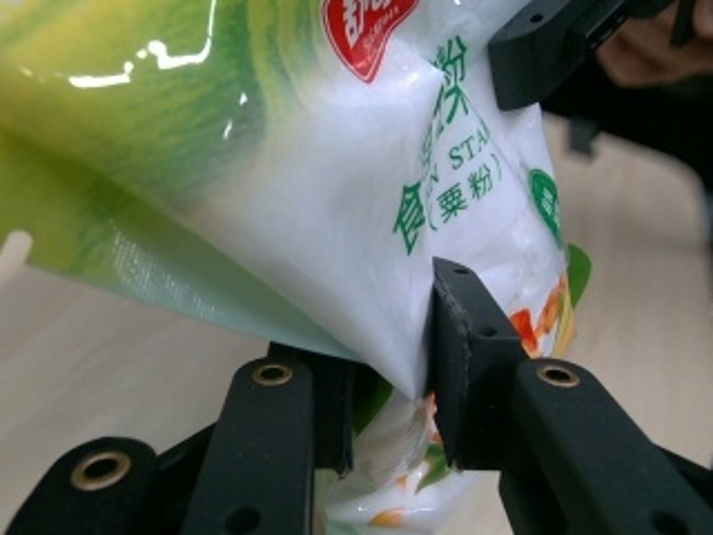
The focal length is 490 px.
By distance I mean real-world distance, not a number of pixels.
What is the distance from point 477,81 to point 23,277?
0.19 m

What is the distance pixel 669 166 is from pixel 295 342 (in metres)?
0.36

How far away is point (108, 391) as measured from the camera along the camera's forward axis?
0.17 m

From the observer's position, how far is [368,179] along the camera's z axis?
0.07 metres

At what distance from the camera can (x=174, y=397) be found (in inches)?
6.96

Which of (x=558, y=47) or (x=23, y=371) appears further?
(x=23, y=371)

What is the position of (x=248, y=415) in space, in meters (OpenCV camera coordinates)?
(-0.014, 0.019, 0.063)

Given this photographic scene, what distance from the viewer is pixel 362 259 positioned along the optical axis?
0.241 feet

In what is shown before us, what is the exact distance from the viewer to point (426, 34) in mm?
93

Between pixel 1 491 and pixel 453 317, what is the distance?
157 millimetres

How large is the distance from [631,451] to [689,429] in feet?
0.64

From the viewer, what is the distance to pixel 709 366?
23.3 cm

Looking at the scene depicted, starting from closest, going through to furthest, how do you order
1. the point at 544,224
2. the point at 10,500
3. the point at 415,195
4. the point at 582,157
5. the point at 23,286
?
1. the point at 415,195
2. the point at 544,224
3. the point at 10,500
4. the point at 23,286
5. the point at 582,157

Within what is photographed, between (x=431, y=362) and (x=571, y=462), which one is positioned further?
(x=431, y=362)

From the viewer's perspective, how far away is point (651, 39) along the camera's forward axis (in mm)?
184

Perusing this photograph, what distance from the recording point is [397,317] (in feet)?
0.27

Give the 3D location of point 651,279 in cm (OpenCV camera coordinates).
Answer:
(15.9, 0.7, 26.4)
